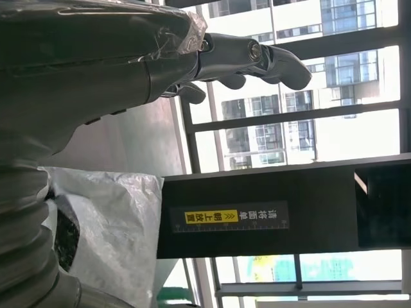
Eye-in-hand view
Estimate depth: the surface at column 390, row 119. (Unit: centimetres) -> 214.7 centimetres.
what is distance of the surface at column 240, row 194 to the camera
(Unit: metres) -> 0.430 metres.
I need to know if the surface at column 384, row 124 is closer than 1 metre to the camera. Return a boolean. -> False
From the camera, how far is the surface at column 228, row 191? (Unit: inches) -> 17.1 inches.
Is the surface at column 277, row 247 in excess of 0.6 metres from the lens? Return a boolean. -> False
